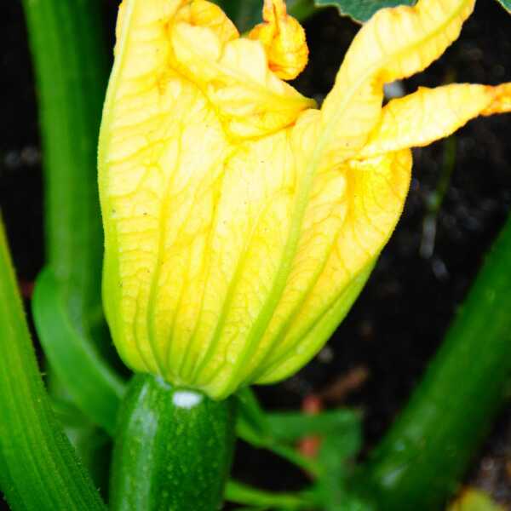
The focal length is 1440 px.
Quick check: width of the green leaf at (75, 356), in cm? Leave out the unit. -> 1.4
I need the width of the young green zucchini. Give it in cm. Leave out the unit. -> 3.2
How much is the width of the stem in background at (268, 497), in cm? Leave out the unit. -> 0.5
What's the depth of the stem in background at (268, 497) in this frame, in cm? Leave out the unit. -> 48.7
